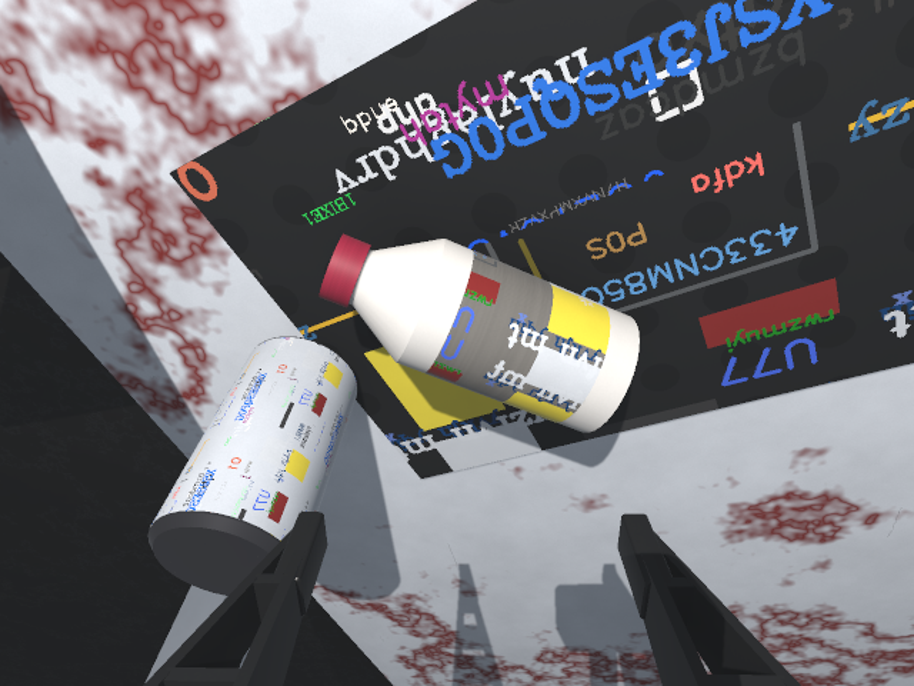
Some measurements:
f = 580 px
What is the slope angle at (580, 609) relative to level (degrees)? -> 0°.
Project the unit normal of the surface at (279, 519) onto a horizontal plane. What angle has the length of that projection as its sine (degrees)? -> 90°.
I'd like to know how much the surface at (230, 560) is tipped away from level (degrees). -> 0°.
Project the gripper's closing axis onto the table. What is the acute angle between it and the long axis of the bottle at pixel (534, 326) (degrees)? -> 24°.
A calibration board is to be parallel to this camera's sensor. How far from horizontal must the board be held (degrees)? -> 40°.
